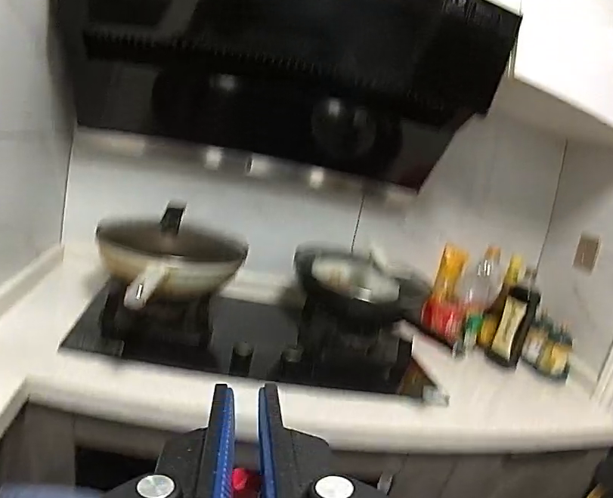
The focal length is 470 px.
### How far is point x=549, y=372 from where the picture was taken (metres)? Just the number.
1.131

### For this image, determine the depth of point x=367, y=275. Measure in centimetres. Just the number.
111.5

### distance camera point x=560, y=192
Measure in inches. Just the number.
53.6

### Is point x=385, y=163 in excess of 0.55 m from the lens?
yes

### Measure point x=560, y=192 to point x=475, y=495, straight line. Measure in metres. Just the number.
0.984

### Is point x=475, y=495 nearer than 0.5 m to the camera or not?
no

